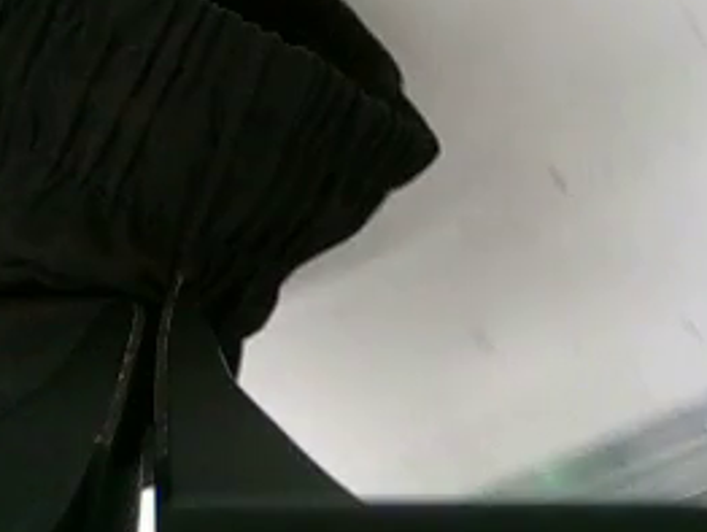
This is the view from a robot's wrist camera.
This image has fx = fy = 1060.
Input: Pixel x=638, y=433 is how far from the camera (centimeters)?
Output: About 31.6 cm
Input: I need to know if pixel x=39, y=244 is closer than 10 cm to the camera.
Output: No
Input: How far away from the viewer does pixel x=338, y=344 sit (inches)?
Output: About 11.5 in
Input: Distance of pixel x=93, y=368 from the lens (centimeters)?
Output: About 10.9 cm
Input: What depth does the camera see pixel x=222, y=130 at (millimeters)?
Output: About 206 mm
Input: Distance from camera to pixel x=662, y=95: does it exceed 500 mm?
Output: No
